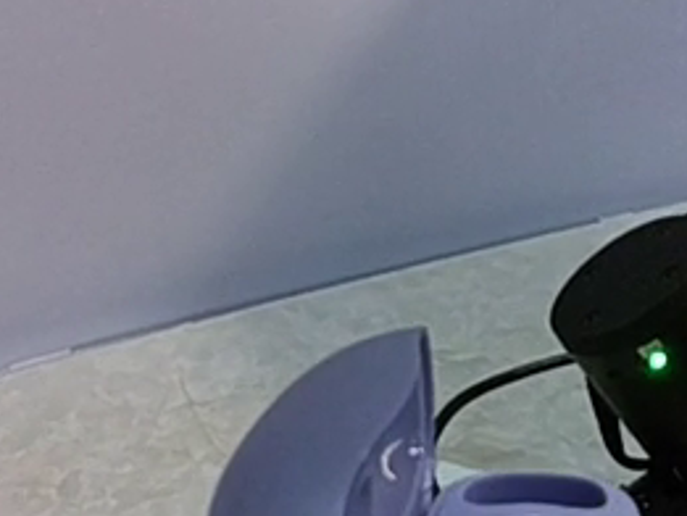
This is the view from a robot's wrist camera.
Tell me which of point (483, 380) and point (290, 251) sits nearer to the lens. Point (483, 380)
how much farther is point (627, 25) compared to point (314, 340) 12.1 cm
Tell me the distance from the camera to point (438, 190). 70.2 cm
Find the depth of point (280, 17). 57.7 cm
Say the depth of point (138, 267). 60.5 cm
Based on this photo, what's the distance between point (280, 17) and point (627, 25)? 31.7 cm
